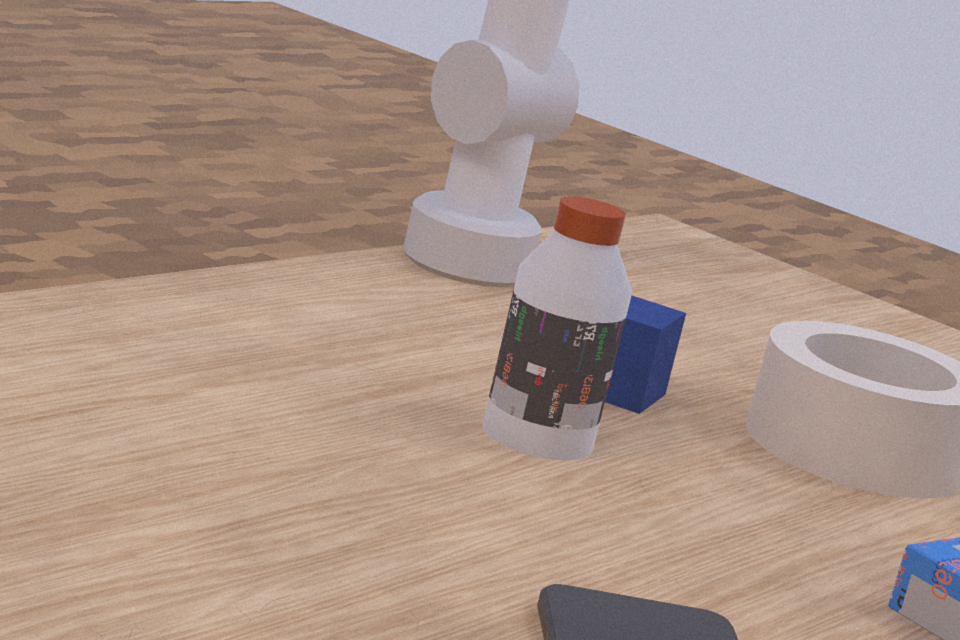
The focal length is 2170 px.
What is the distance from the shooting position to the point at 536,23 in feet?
3.867

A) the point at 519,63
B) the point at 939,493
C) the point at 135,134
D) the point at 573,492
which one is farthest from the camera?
the point at 135,134

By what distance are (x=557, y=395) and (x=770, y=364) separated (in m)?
0.141

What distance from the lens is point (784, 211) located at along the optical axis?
229.54 inches

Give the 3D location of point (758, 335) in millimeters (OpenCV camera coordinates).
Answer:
(159, 9, 1239)

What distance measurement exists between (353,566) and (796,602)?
0.186 m

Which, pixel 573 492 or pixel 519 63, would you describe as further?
pixel 519 63

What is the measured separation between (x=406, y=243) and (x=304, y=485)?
0.370 m

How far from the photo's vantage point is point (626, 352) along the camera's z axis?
105.3 centimetres

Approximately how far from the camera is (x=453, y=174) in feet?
3.987

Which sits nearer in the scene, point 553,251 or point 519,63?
point 553,251

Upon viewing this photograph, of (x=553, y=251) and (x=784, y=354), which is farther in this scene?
(x=784, y=354)

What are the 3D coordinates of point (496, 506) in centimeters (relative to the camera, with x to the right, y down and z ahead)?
(0.7, 7.8, 90.1)

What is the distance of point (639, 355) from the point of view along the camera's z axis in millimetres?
1051

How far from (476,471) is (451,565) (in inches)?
4.18

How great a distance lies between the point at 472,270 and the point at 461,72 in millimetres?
109

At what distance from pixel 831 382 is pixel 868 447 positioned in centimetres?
3.5

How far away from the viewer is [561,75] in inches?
47.52

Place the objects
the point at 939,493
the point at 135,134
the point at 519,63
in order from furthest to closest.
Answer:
1. the point at 135,134
2. the point at 519,63
3. the point at 939,493

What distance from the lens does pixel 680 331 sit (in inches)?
42.64

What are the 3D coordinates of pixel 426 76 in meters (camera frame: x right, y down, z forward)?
(-0.162, -0.735, 6.543)

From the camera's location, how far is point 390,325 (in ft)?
3.627

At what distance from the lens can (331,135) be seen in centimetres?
551.6
